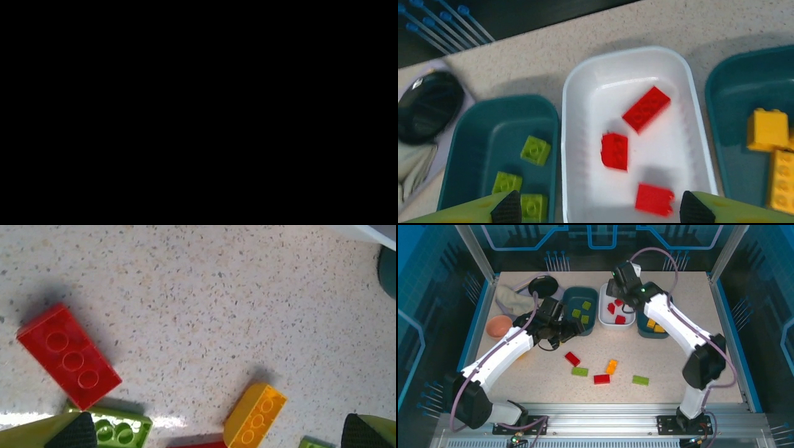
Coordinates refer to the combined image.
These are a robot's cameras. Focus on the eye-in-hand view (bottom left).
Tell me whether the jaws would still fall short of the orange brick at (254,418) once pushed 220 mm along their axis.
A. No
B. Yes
A. No
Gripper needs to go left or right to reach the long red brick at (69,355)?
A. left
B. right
A. left
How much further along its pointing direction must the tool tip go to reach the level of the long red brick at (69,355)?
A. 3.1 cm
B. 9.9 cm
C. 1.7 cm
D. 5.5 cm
B. 9.9 cm
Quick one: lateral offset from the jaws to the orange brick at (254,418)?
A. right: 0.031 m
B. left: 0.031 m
A. right: 0.031 m
